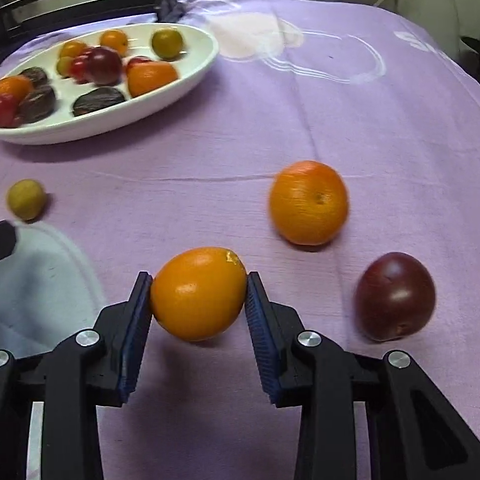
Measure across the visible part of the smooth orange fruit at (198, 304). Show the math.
Real span ≈ 3.4 cm
Edges: (198, 248), (198, 340)
Span in the image = 340 - 248 = 92 px
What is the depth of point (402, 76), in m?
0.26
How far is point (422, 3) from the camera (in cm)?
70.2
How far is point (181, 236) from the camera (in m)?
0.17
